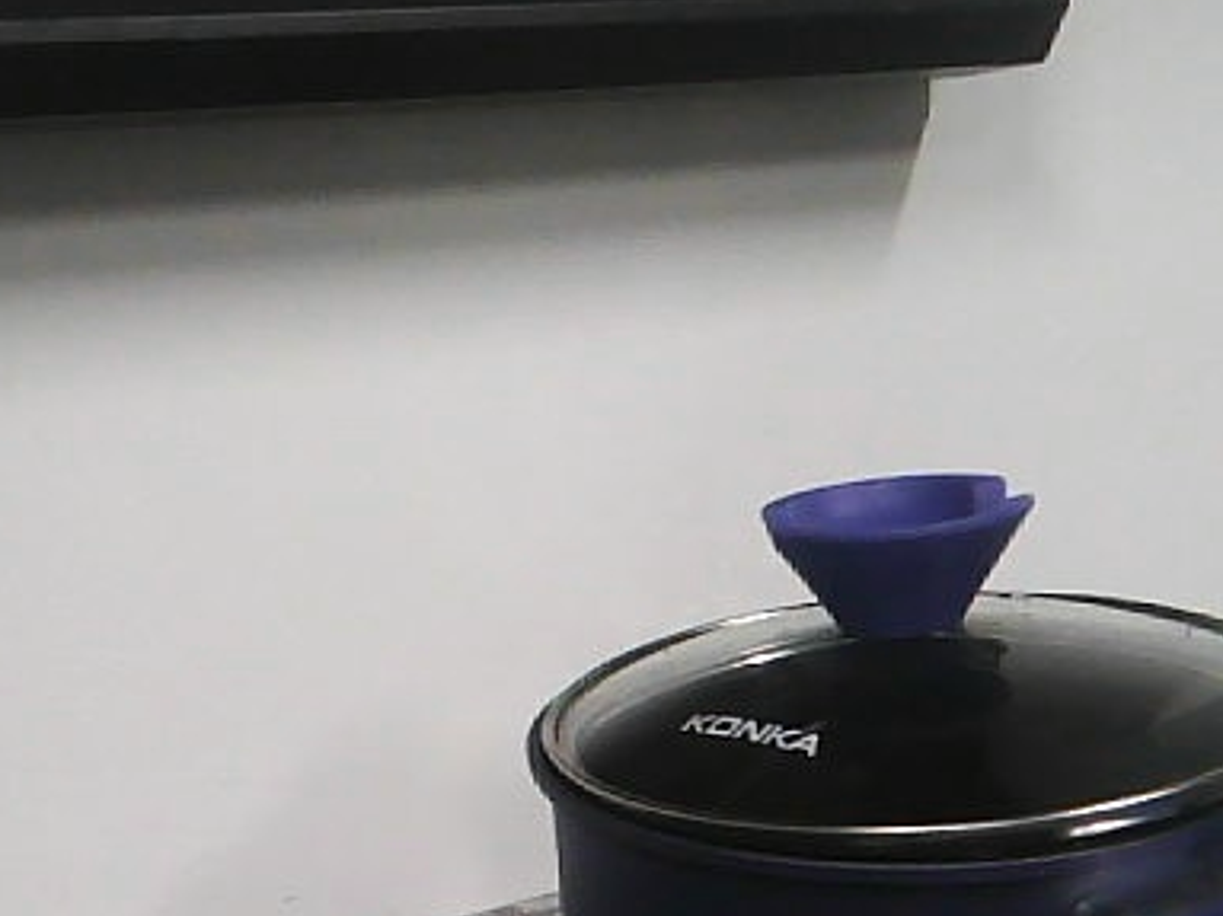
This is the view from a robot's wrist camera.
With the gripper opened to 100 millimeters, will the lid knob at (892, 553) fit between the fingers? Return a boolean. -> True
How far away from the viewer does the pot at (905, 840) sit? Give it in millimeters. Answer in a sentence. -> The z-distance from the camera to the pot at (905, 840) is 289 millimeters.
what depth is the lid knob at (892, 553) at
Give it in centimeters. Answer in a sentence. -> The range from the camera to the lid knob at (892, 553) is 32.9 centimeters.
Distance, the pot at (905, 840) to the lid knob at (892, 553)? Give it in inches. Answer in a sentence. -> The lid knob at (892, 553) lies at a distance from the pot at (905, 840) of about 2.7 inches.
